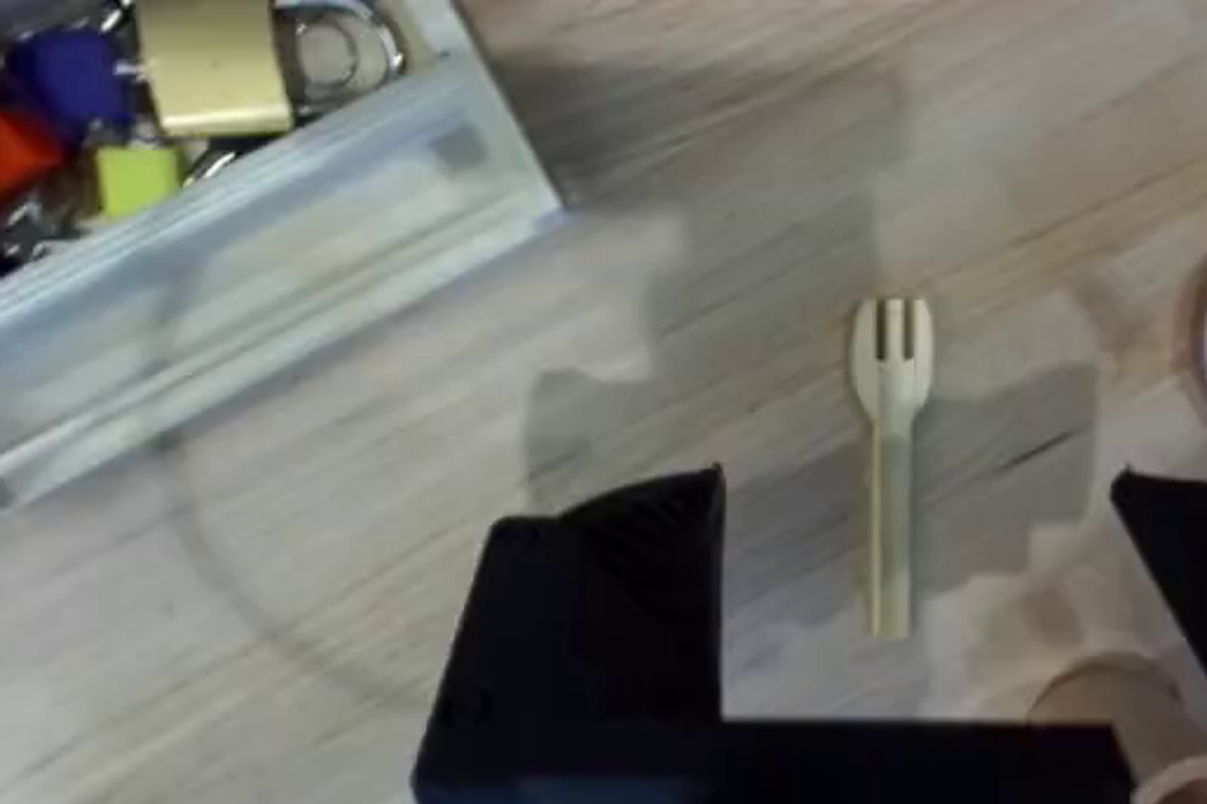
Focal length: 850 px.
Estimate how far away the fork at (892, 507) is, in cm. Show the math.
True span ≈ 11.3 cm
Opposite edges: (892, 298), (892, 638)
Apparent span = 638 − 298 = 340 px
Depth = focal length × true span / apparent span = 850 × 11.3 / 340 = 28.2 cm
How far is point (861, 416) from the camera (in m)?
0.276
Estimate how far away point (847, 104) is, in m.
0.260
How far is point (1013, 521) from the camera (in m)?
0.288
